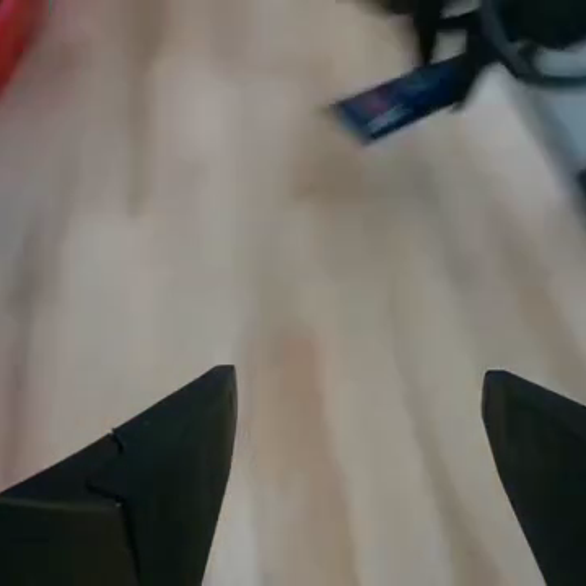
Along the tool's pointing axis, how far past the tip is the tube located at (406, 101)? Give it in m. Approximately 0.290 m.
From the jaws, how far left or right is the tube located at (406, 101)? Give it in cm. 5.3 cm right.
